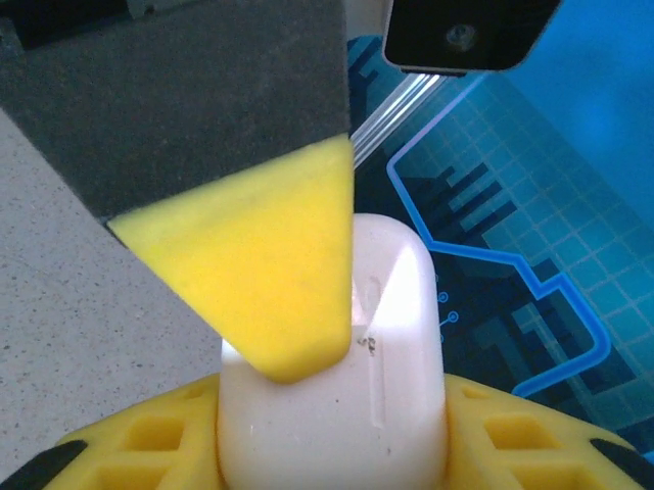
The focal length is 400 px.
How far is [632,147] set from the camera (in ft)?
1.656

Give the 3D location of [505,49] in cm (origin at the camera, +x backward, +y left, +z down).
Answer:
(-10.5, -4.7, -5.3)

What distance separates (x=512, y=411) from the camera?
0.071 m

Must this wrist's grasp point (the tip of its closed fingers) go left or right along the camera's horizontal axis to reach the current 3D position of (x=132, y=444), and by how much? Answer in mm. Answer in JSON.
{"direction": "left", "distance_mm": 33}

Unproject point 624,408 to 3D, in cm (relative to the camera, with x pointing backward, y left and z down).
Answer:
(-45.8, -34.3, 18.5)

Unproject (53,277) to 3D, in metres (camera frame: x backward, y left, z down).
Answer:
(-0.379, 0.263, 0.027)

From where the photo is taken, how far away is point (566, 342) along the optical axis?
51.5 cm

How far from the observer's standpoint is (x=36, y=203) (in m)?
0.411

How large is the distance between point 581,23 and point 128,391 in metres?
0.713

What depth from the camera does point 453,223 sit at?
0.674m

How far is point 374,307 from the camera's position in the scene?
0.076 meters

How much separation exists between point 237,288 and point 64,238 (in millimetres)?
435

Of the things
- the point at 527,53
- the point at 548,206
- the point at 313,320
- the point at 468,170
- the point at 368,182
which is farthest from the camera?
the point at 368,182

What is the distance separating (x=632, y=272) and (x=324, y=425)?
0.555 m

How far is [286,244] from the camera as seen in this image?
6.0 centimetres

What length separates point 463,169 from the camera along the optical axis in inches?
26.89

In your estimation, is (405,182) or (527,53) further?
(405,182)

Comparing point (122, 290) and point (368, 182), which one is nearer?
point (122, 290)

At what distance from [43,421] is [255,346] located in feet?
1.118

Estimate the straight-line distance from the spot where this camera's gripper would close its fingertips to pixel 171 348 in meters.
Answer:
0.370

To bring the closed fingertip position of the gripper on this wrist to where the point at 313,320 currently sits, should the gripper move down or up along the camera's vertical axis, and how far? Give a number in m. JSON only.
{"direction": "up", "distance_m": 0.023}

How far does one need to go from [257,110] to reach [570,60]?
0.668 m

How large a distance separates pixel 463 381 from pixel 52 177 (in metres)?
0.505

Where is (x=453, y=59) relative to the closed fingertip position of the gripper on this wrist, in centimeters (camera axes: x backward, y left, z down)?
(-1.5, -3.3, -8.6)

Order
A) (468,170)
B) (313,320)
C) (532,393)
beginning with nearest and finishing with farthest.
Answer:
1. (313,320)
2. (532,393)
3. (468,170)

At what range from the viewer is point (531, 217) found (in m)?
0.582

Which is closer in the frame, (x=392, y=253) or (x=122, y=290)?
(x=392, y=253)
